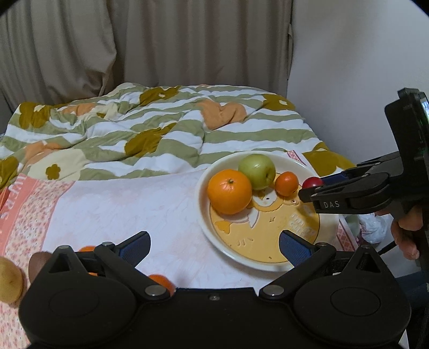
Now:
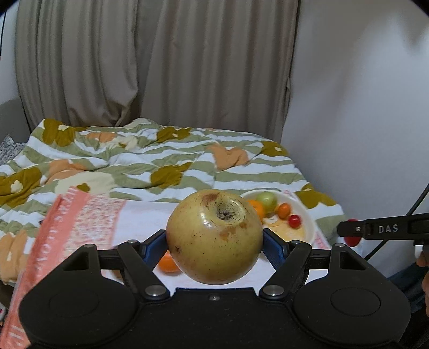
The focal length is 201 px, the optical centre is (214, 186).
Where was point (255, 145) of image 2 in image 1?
[256, 98]
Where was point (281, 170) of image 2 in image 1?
[287, 126]
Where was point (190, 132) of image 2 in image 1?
[179, 90]
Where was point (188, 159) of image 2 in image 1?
[172, 119]
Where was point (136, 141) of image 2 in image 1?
[116, 108]
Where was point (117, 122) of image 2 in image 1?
[100, 91]
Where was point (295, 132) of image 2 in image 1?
[302, 84]
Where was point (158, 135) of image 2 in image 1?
[141, 97]
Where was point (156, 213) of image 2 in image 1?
[98, 197]
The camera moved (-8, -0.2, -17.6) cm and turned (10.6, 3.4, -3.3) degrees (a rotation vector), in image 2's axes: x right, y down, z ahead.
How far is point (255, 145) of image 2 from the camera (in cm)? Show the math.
Match in image 1: (256, 98)
Lens distortion: too large to triangulate
Depth by eye ≈ 120.6 cm
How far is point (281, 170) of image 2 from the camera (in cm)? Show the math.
Match in image 1: (287, 126)
Lens distortion: too large to triangulate
Depth by eye ≈ 100.3 cm
